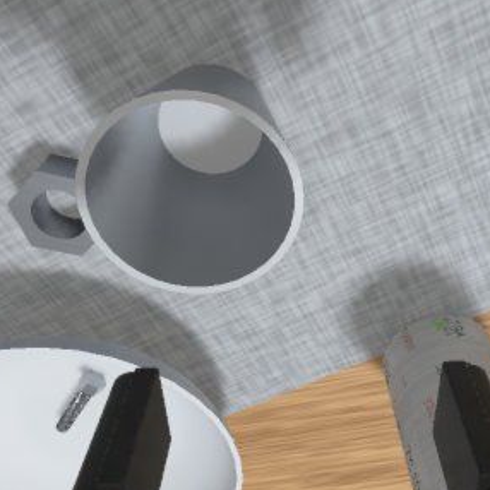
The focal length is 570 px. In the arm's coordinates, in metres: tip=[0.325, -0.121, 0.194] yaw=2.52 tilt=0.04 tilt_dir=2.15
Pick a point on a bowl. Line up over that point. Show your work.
Bowl: at (23, 453)
Where the gripper would land: (284, 162)
Offset right in the picture ≈ -0.167 m
Offset up in the picture ≈ -0.182 m
Picture right, in the arm's axes = (cos(yaw), sin(yaw)) = (cos(2.52), sin(2.52)) = (-0.813, 0.582)
Picture up, in the arm's axes = (-sin(yaw), cos(yaw)) = (-0.582, -0.813)
Move = offset right × picture right + offset up × picture up = -0.167 × (-0.813, 0.582) + (-0.182) × (-0.582, -0.813) = (0.242, 0.051) m
Target = tip + move = (0.325, -0.121) + (0.242, 0.051) = (0.567, -0.070) m
Distance to move = √(0.242² + 0.051²) = 0.247 m
Lined up before moving (within 0.02 m)? 0.247 ≥ 0.02, so no
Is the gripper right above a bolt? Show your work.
Bolt: at (81, 400)
Where the gripper would land: (284, 162)
Offset right in the picture ≈ -0.119 m
Offset up in the picture ≈ -0.132 m
Picture right, in the arm's axes = (cos(yaw), sin(yaw)) = (cos(2.52), sin(2.52)) = (-0.813, 0.582)
Picture up, in the arm's axes = (-sin(yaw), cos(yaw)) = (-0.582, -0.813)
Move = offset right × picture right + offset up × picture up = -0.119 × (-0.813, 0.582) + (-0.132) × (-0.582, -0.813) = (0.174, 0.038) m
Target = tip + move = (0.325, -0.121) + (0.174, 0.038) = (0.499, -0.083) m
Distance to move = √(0.174² + 0.038²) = 0.178 m
Lined up (within 0.02 m)? 0.178 ≥ 0.02, so no
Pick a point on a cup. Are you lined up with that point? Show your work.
Cup: at (191, 184)
Where the gripper would land: (284, 162)
Offset right in the picture ≈ -0.042 m
Offset up in the picture ≈ -0.002 m
Picture right, in the arm's axes = (cos(yaw), sin(yaw)) = (cos(2.52), sin(2.52)) = (-0.813, 0.582)
Picture up, in the arm's axes = (-sin(yaw), cos(yaw)) = (-0.582, -0.813)
Move = offset right × picture right + offset up × picture up = -0.042 × (-0.813, 0.582) + (-0.002) × (-0.582, -0.813) = (0.035, -0.023) m
Target = tip + move = (0.325, -0.121) + (0.035, -0.023) = (0.360, -0.144) m
Distance to move = √(0.035² + (-0.023)²) = 0.042 m
Lined up (within 0.02 m)? 0.042 ≥ 0.02, so no
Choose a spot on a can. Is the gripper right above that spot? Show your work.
Can: at (415, 413)
Where the gripper would land: (284, 162)
Offset right in the picture ≈ 0.059 m
Offset up in the picture ≈ -0.107 m
Picture right, in the arm's axes = (cos(yaw), sin(yaw)) = (cos(2.52), sin(2.52)) = (-0.813, 0.582)
Picture up, in the arm's axes = (-sin(yaw), cos(yaw)) = (-0.582, -0.813)
Move = offset right × picture right + offset up × picture up = 0.059 × (-0.813, 0.582) + (-0.107) × (-0.582, -0.813) = (0.014, 0.121) m
Target = tip + move = (0.325, -0.121) + (0.014, 0.121) = (0.339, 0.000) m
Distance to move = √(0.014² + 0.121²) = 0.122 m
Lined up (within 0.02 m)? 0.122 ≥ 0.02, so no
